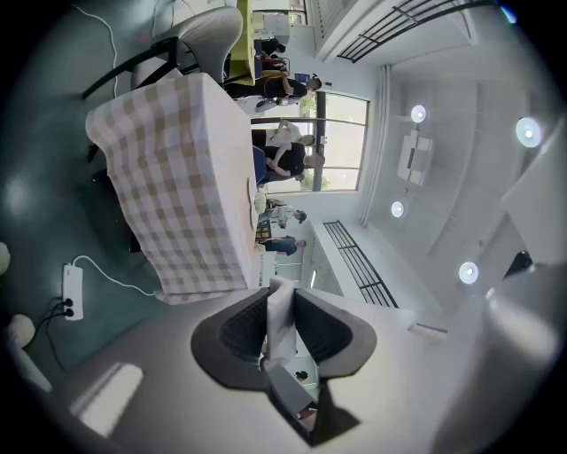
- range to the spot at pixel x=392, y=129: 120.5 inches.
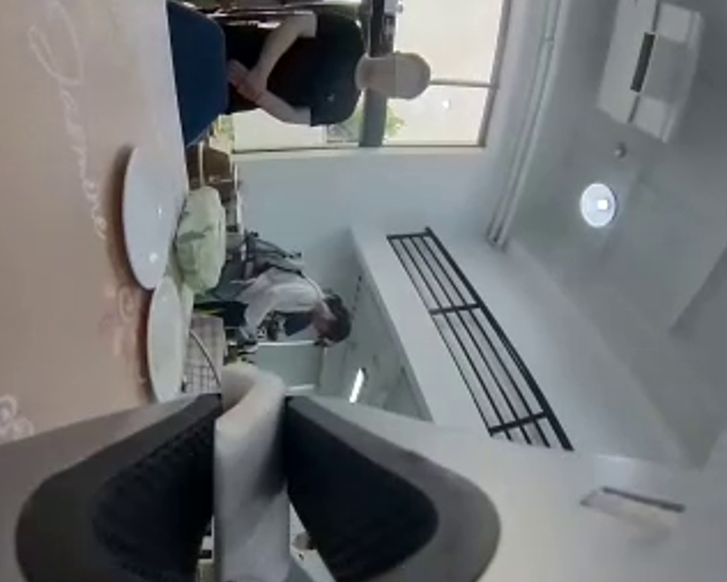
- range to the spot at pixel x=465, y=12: 139.2 inches.
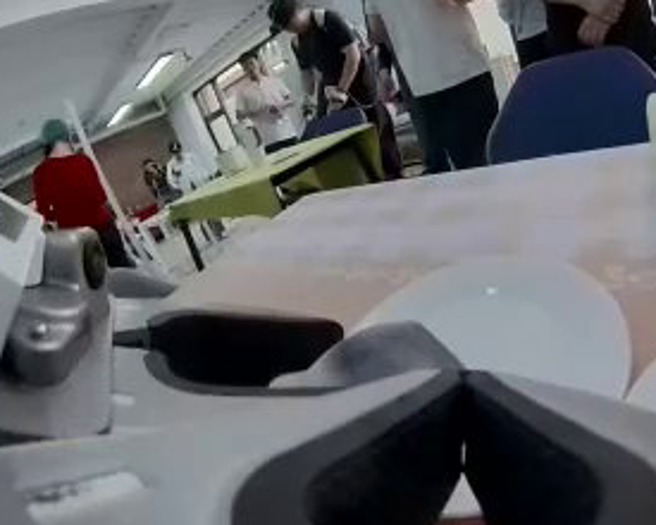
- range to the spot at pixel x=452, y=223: 11.6 inches.
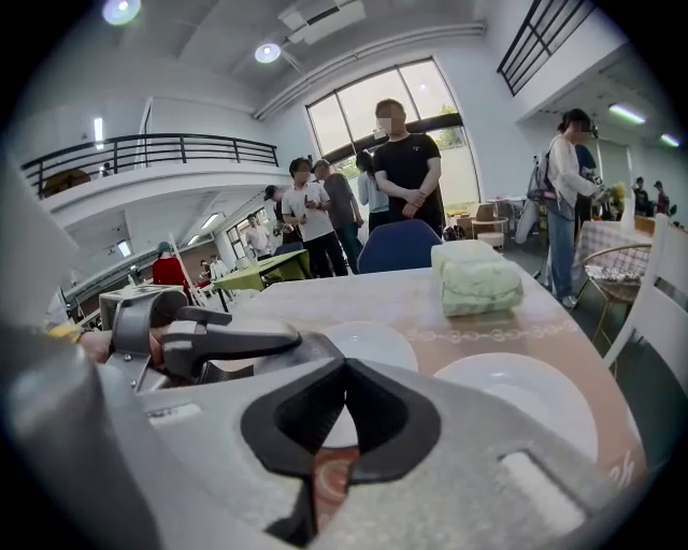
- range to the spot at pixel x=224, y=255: 205.9 inches.
